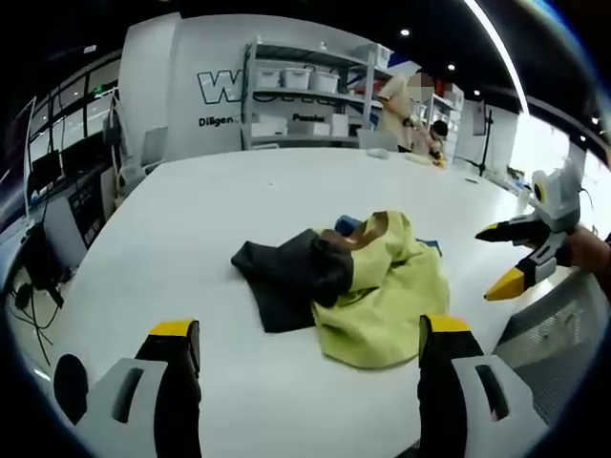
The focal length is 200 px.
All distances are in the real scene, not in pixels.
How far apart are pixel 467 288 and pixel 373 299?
0.18 metres

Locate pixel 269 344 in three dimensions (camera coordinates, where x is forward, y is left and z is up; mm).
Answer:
(173, 40, -114)

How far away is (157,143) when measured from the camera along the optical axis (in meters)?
1.44

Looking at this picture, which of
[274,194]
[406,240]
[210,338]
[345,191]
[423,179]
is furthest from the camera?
[423,179]

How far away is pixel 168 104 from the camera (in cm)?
165.0

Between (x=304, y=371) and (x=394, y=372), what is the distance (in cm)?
8.8

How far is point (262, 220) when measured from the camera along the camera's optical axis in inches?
14.79

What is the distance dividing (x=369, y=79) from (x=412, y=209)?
2.45 m

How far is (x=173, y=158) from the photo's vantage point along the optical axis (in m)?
2.03

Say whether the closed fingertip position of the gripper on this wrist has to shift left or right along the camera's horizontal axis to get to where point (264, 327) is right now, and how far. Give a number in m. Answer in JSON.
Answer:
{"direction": "left", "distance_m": 0.044}

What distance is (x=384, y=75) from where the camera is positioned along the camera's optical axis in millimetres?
2158

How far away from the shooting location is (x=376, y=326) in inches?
7.06

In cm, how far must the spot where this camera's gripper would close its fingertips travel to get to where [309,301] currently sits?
9.3

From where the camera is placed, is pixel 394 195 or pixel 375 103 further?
pixel 375 103

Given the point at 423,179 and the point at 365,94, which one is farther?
the point at 365,94

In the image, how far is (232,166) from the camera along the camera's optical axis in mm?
709

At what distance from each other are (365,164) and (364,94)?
82.16 inches

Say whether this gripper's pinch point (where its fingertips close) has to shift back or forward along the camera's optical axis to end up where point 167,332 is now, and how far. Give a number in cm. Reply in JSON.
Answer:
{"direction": "back", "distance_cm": 5.4}

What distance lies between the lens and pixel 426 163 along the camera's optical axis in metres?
1.16

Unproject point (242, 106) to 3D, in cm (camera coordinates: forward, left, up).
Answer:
(215.1, 86.0, 156.7)

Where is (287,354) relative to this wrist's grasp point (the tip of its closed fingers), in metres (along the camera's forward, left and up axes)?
(0.042, 0.019, -0.070)

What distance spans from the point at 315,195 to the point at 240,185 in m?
0.21

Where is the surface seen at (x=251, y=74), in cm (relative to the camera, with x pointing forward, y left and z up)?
(152.1, 58.1, 152.8)

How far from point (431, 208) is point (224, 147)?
2.52 m

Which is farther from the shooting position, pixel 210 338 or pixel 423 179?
pixel 423 179

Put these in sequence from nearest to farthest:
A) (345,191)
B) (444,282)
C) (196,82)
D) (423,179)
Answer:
(444,282)
(345,191)
(423,179)
(196,82)

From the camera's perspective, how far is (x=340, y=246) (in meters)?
0.25
